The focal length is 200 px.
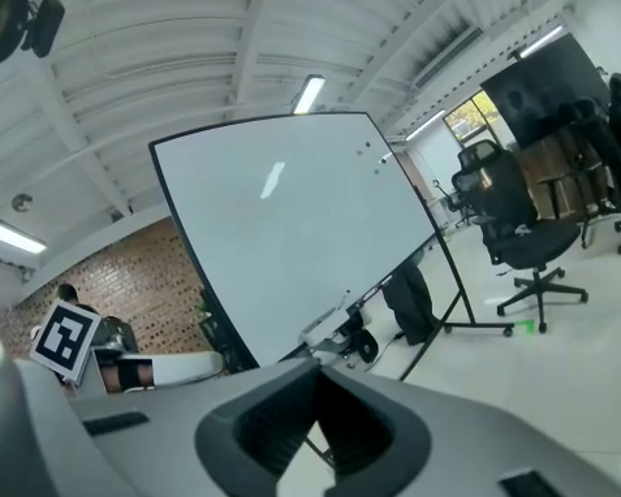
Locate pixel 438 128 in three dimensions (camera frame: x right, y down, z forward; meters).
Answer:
(3.316, -3.236, 4.175)

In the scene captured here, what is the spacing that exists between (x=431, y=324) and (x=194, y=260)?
5.584 feet

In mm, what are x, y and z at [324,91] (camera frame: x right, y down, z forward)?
(178, -2216, 2367)

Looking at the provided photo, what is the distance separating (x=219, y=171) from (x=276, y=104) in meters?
2.195

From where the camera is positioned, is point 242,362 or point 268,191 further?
point 268,191

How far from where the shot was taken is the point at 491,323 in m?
0.993

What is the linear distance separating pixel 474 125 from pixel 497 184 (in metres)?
4.645

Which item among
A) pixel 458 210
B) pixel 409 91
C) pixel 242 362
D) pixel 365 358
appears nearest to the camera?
pixel 242 362

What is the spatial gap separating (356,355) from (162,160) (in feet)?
6.645

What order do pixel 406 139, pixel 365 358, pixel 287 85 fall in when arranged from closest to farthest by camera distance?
pixel 365 358 < pixel 287 85 < pixel 406 139

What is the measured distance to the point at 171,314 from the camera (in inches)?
82.26

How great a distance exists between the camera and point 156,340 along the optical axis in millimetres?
1932

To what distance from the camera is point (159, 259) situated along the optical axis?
219.1 cm

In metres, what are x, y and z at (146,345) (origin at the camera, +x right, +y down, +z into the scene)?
(-2.026, 1.155, 1.859)

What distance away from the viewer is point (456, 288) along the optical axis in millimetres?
1836

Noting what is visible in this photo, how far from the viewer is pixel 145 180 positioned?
82.43 inches

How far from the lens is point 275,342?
23.08 inches

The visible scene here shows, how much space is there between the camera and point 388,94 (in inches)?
115.74

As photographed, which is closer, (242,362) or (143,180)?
(242,362)

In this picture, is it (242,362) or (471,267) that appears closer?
(242,362)

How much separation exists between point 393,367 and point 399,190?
132.7cm

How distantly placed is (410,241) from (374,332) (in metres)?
1.428

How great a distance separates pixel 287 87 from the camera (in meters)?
2.016
